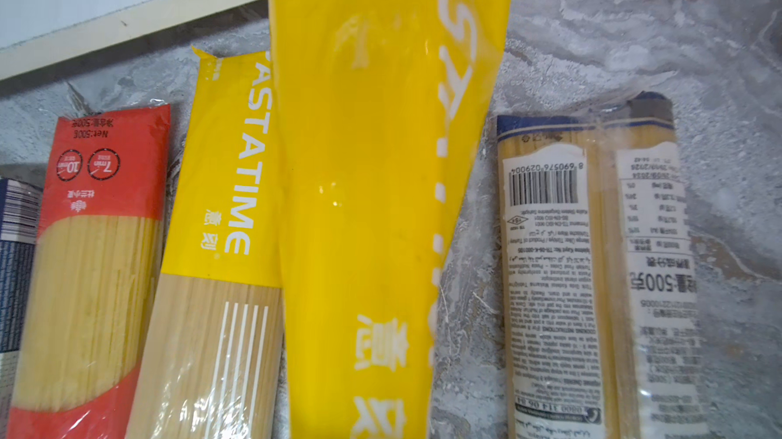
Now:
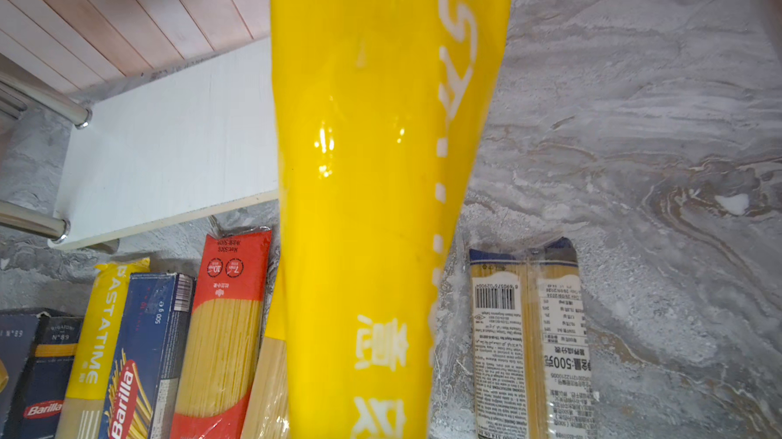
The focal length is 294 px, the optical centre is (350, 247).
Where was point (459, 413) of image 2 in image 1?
[479, 371]
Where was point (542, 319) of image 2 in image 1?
[626, 215]
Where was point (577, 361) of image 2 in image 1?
[681, 279]
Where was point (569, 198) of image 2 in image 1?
[648, 36]
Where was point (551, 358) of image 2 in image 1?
[641, 277]
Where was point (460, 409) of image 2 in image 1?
[480, 366]
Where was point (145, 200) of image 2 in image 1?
out of view
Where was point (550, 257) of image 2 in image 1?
[638, 114]
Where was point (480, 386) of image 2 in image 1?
[519, 329]
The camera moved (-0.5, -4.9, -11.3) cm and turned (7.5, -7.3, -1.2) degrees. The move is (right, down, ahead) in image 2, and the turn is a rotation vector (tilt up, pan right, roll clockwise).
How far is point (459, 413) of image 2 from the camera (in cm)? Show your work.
Match in image 1: (479, 371)
Lens distortion: small, but non-square pixels can throw off triangulation
Depth ≈ 26.0 cm
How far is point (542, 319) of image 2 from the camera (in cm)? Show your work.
Match in image 1: (626, 215)
Lens distortion: small
Without the rotation = (626, 215) rotated by (-7.5, 7.3, 1.2) degrees = (705, 259)
Disparity in x = 705 − 542 = 163 px
Pixels from centre = 705 − 350 = 355 px
Depth = (focal length × move right − pixels from centre × move ahead) / disparity = (294 × (-0.5) − 355 × (-11.3)) / 163 = (-147 − (-4011.5)) / 163 = 3864.5 / 163 = 23.7 cm
